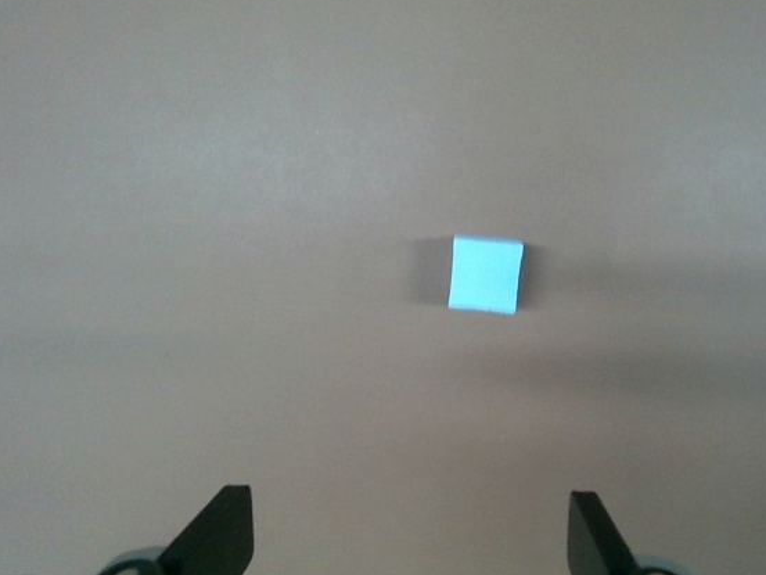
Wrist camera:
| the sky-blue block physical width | 0.06 m |
